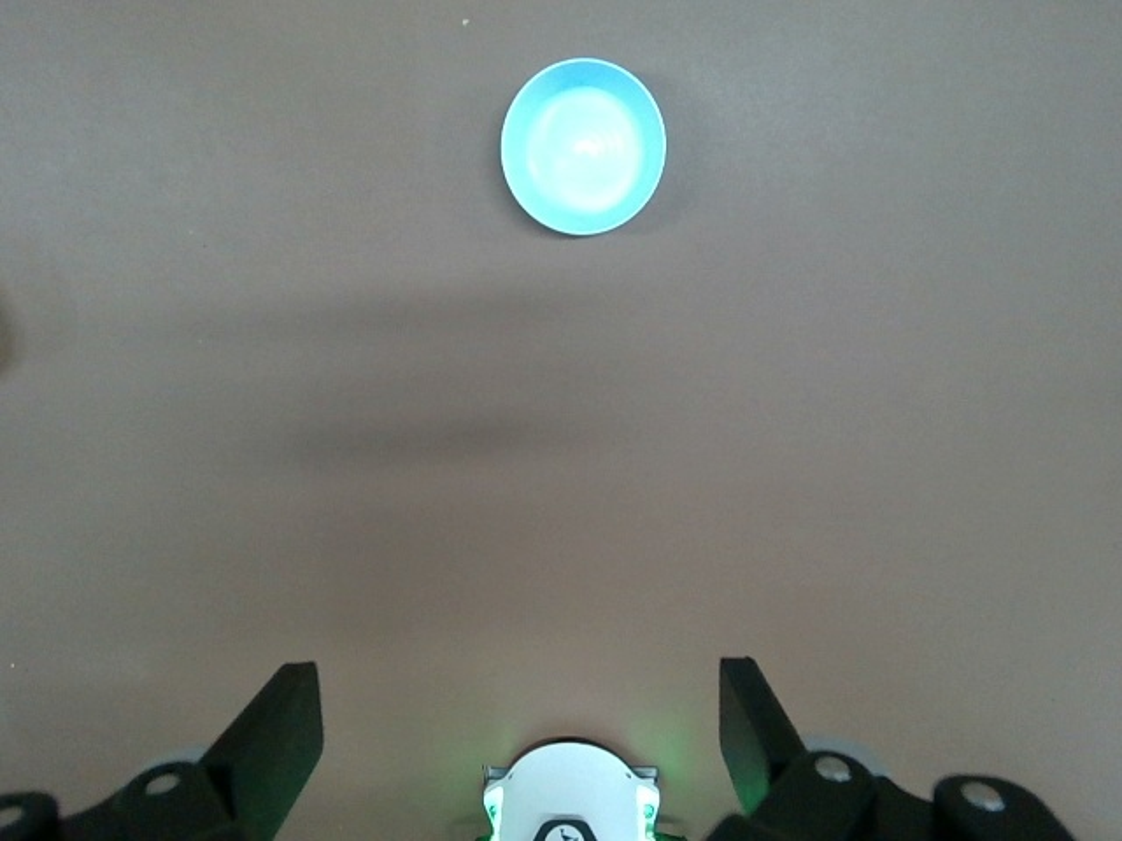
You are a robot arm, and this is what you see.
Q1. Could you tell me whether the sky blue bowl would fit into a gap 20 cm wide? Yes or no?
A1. yes

